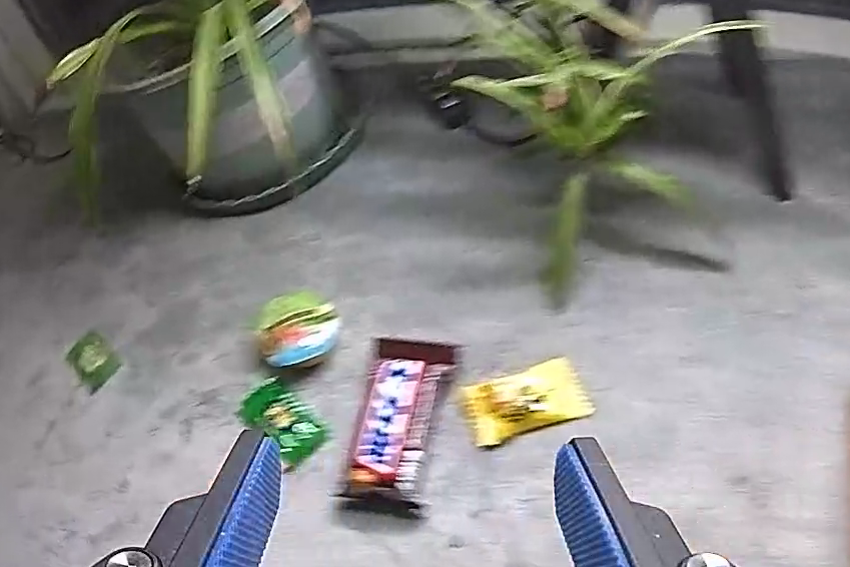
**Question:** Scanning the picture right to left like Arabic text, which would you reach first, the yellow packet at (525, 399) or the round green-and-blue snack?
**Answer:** the yellow packet

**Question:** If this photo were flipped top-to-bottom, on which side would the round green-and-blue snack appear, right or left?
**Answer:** left

